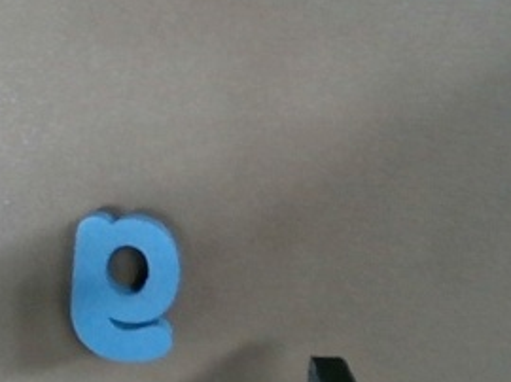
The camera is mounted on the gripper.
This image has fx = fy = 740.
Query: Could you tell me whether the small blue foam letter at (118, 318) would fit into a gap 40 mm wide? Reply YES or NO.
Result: YES
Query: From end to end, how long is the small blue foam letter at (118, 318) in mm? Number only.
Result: 34
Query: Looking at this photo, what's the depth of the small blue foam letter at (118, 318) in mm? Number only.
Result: 166
